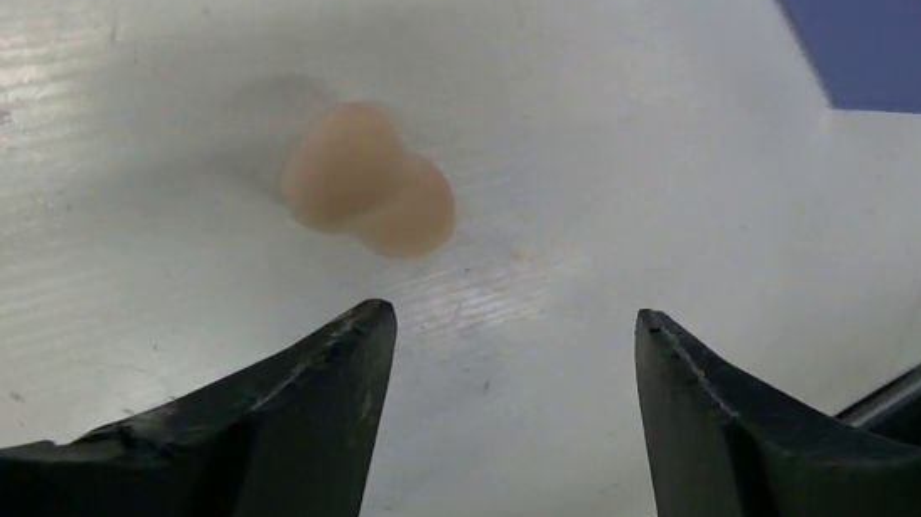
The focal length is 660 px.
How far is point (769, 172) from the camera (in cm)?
31.9
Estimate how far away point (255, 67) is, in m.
0.196
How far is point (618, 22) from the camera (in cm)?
25.8
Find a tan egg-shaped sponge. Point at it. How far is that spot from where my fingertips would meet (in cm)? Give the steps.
Where the fingertips would meet: pixel (509, 321), depth ≈ 14.9 cm
Tan egg-shaped sponge: pixel (353, 178), depth ≈ 18.4 cm
Ahead = object depth − fingertip depth = 18.4 − 14.9 = 3.5 cm
Right of the fingertips ≈ -4.5 cm
Down from the fingertips ≈ -3.6 cm
Straight-line distance = √(ahead² + right² + down²) = √(3.5² + (-4.5)² + (-3.6)²) = 6.7 cm
